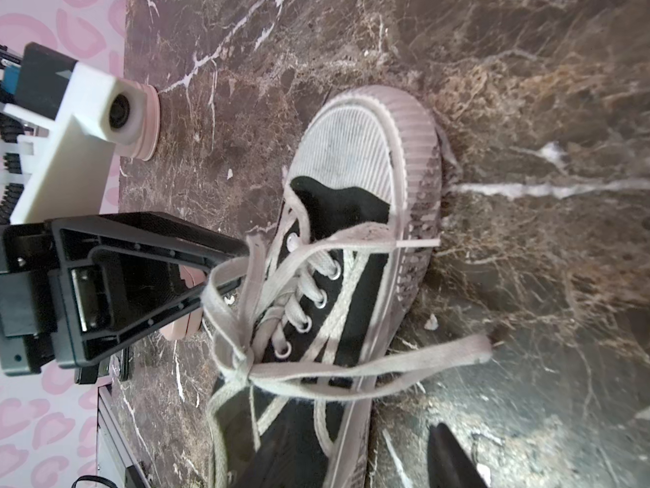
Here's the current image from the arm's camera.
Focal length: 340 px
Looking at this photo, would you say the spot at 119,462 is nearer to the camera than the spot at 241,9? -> Nope
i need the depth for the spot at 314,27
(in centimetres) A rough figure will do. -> 24 centimeters
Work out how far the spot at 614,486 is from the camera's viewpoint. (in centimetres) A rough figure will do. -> 11 centimeters
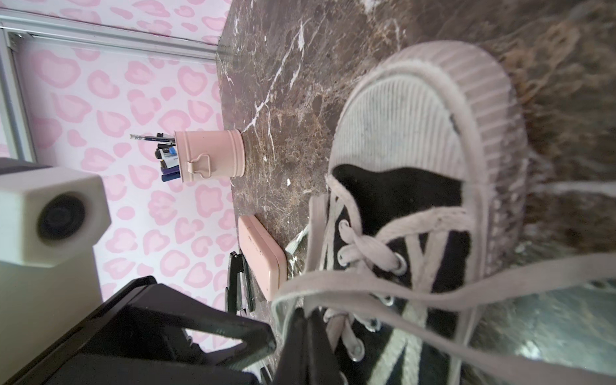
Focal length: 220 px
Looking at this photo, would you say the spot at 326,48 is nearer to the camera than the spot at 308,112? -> Yep
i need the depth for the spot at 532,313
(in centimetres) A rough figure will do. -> 9 centimeters
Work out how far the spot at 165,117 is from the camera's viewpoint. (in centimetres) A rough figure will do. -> 58 centimeters
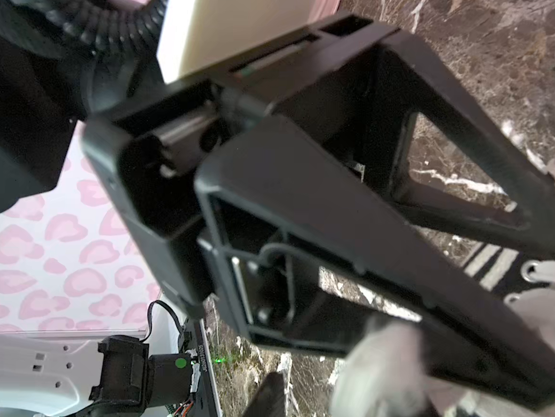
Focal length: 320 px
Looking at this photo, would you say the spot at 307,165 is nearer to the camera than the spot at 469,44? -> Yep
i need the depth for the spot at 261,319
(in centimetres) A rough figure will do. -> 9 centimeters
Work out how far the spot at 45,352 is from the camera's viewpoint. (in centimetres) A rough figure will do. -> 39 centimeters
